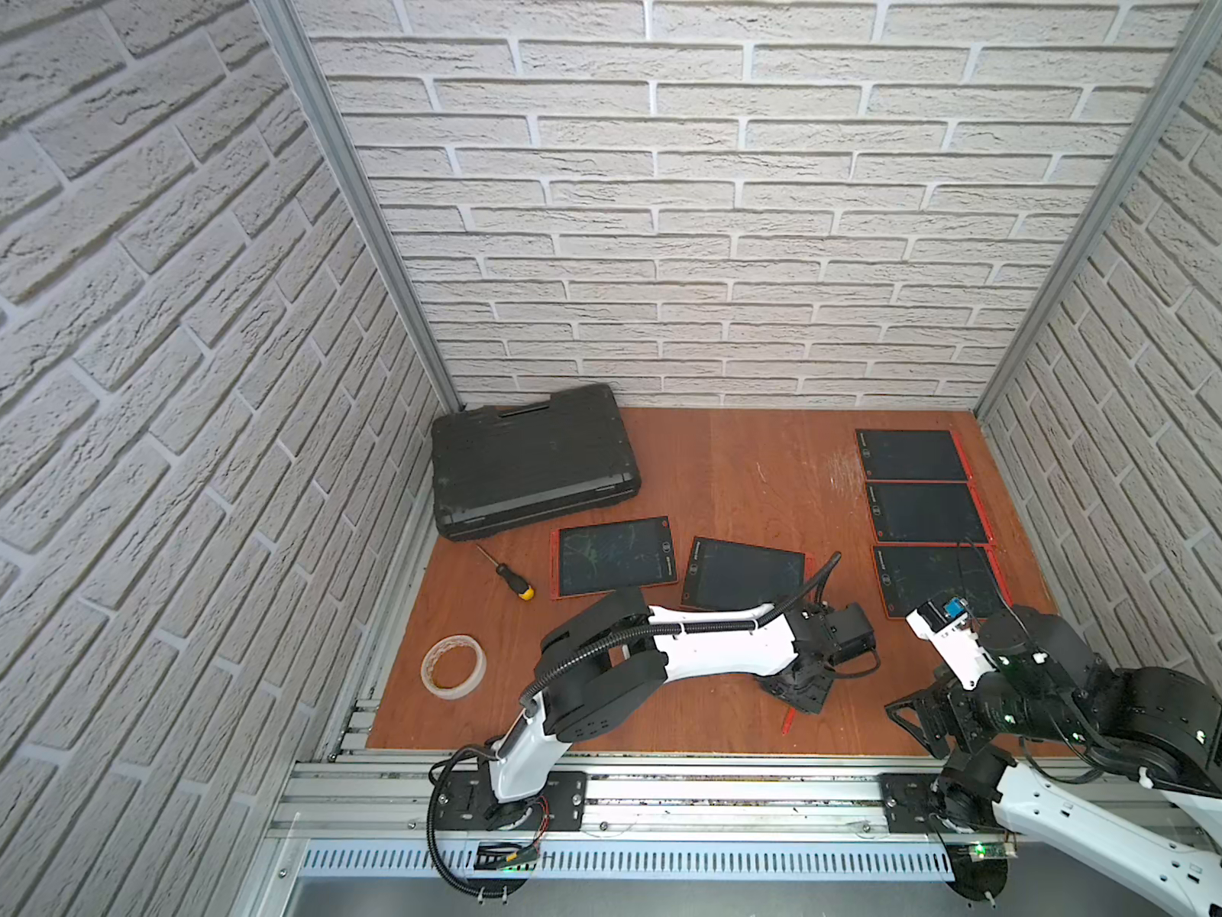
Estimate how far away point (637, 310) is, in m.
1.084
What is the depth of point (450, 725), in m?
0.823
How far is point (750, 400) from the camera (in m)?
1.262
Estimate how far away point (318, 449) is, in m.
0.813
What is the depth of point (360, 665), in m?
0.925
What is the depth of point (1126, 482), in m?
0.861
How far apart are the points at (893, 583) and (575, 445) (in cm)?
63.7
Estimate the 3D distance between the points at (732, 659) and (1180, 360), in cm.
75.1
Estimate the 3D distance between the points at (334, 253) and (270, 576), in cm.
48.6
